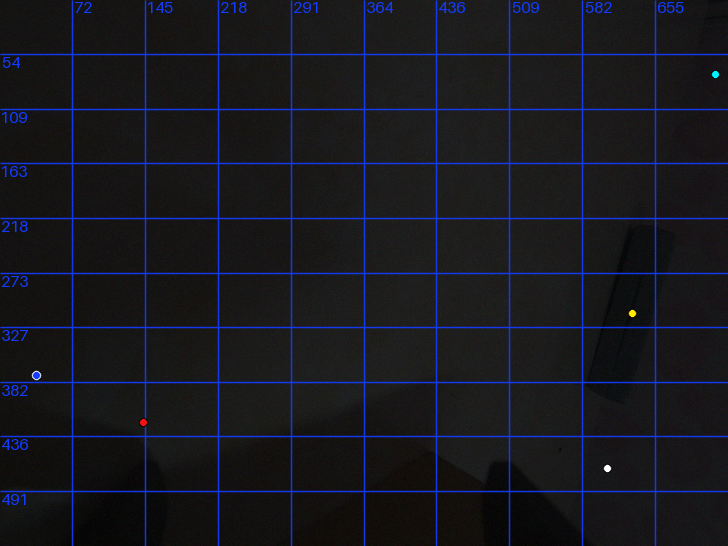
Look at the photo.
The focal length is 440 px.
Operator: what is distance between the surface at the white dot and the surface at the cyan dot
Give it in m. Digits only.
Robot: 0.479
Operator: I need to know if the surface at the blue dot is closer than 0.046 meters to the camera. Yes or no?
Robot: No.
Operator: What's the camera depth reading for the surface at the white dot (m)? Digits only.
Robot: 0.621
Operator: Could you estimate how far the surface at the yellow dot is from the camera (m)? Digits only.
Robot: 0.446
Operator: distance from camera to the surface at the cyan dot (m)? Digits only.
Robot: 0.567
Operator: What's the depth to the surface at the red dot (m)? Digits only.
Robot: 0.092
